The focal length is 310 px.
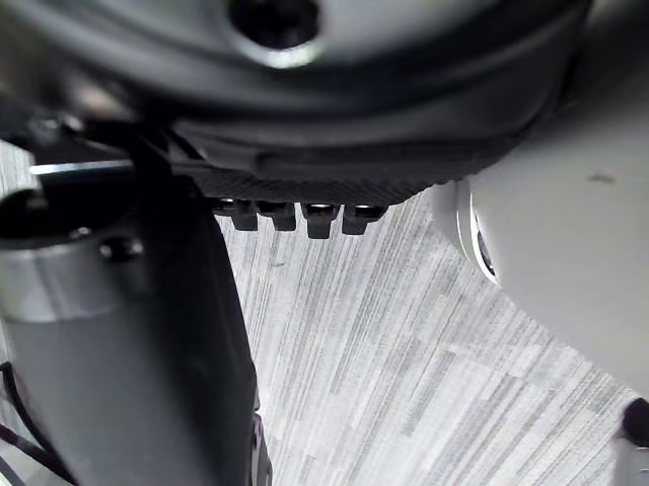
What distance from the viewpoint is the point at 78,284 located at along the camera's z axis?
0.038 metres

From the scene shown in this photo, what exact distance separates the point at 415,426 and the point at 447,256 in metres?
0.543

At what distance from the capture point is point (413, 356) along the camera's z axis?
792 mm

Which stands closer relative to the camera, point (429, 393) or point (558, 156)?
point (558, 156)

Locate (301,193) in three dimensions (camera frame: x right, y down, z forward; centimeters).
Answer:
(-0.7, -1.3, 7.3)

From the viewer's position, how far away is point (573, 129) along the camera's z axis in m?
0.071

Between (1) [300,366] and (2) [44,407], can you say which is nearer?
(2) [44,407]

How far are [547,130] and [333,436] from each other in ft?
3.884

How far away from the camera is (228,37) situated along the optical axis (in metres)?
0.038

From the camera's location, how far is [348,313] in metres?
0.820

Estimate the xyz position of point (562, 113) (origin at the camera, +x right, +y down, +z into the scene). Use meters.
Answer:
(0.055, -0.032, 0.073)

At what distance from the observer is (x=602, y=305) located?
78 mm

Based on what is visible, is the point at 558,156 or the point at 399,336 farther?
the point at 399,336

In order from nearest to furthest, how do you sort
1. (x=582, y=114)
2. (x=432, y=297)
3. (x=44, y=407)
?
(x=44, y=407), (x=582, y=114), (x=432, y=297)

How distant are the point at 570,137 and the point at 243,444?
10.2cm

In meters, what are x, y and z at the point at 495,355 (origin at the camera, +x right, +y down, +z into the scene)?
(0.379, 0.250, 0.703)

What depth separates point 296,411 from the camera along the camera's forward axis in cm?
107.5

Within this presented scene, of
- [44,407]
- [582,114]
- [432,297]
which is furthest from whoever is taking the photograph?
[432,297]

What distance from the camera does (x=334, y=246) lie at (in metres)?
0.759

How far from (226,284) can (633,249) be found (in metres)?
0.088

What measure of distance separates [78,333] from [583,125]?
102mm

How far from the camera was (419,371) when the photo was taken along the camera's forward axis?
0.801 metres

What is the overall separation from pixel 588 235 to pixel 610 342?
30 millimetres
